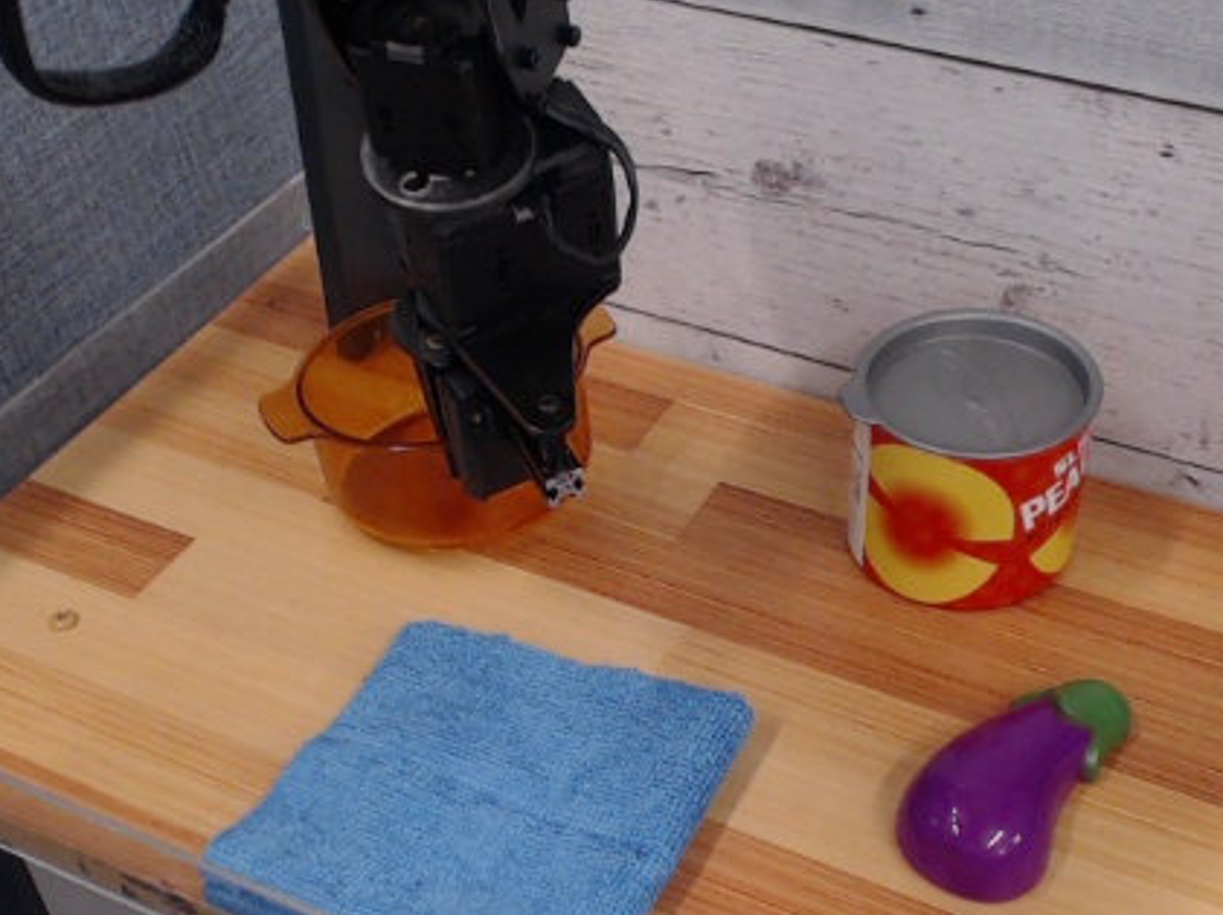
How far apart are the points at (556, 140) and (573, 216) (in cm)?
2.0
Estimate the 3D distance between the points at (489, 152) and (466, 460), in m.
0.095
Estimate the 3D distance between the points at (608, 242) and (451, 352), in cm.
6.0
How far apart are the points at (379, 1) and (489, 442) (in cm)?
11.4
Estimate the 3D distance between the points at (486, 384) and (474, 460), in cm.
2.4
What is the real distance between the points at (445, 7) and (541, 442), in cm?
10.2
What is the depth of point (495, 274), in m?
0.422
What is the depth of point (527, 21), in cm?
37.4
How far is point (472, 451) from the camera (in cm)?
45.4
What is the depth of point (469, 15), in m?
0.375
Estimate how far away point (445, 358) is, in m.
0.469
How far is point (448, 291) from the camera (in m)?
0.421
